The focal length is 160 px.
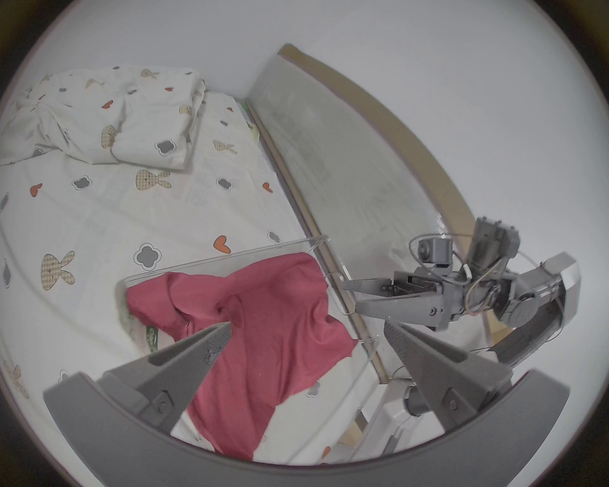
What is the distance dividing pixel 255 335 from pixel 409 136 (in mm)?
584

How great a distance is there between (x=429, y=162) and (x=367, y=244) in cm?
28.0

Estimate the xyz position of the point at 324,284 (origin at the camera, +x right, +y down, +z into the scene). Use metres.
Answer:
(0.035, 0.072, 0.294)

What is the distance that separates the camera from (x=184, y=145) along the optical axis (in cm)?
29.8

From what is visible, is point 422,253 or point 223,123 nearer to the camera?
point 422,253

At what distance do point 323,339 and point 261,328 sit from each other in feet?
0.360

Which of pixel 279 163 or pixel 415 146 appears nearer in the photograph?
pixel 415 146

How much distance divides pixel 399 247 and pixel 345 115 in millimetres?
397

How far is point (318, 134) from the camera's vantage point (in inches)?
18.16

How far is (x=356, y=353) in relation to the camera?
15.68 inches

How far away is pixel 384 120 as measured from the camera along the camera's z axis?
1.225 ft

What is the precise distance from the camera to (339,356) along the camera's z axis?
24.0 centimetres

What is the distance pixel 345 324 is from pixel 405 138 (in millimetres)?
543

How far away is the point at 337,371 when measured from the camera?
339mm

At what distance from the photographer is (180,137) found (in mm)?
287

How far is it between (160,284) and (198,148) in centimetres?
46.5

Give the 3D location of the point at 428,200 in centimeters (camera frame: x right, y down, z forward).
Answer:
(27.2, -9.8, 30.5)

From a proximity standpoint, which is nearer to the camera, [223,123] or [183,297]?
[183,297]

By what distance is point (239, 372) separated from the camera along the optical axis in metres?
0.151

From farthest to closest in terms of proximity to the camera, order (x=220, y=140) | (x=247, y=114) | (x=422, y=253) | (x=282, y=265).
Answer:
(x=247, y=114) → (x=220, y=140) → (x=282, y=265) → (x=422, y=253)

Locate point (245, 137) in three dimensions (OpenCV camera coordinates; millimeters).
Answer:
(-233, -429, 565)

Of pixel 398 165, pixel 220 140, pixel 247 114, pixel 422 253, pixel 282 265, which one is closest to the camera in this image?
pixel 422 253

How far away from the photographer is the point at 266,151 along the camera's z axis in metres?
0.609
